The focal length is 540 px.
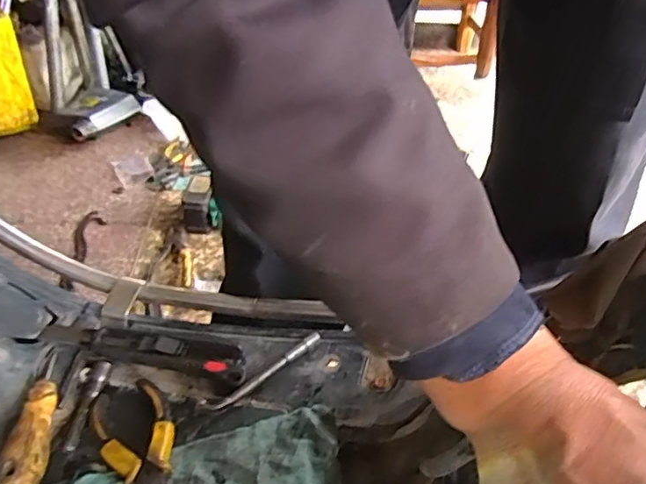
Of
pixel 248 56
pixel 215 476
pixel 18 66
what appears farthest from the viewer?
pixel 18 66

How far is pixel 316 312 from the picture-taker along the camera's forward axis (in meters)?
0.512

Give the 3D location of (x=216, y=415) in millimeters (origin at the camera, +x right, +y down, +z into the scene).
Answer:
(-82, 135, 414)

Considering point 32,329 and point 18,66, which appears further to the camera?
point 18,66

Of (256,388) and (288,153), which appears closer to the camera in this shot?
(288,153)

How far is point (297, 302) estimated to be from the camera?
0.518 meters

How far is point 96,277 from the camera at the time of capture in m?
0.537

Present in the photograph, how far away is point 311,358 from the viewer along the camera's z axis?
0.453 m

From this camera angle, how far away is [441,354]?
0.695 ft

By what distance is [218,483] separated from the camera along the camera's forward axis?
362 millimetres

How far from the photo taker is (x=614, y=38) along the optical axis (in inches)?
14.62

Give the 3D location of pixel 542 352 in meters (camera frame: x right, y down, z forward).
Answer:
(0.092, 0.046, 0.216)

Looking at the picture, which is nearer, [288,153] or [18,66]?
[288,153]

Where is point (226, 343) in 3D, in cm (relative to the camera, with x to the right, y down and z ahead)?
(-8.2, 8.9, 46.9)

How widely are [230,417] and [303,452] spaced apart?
69 mm

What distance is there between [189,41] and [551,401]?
0.188 meters

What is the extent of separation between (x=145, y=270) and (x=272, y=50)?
36.67 inches

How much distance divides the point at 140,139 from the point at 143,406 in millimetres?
1204

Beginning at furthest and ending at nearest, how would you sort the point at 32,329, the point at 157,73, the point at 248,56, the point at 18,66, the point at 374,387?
1. the point at 18,66
2. the point at 32,329
3. the point at 374,387
4. the point at 157,73
5. the point at 248,56

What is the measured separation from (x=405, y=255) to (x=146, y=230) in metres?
1.047

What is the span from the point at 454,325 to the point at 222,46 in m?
0.130

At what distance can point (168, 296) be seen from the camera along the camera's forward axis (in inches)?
21.00

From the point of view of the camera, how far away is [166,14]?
202 mm
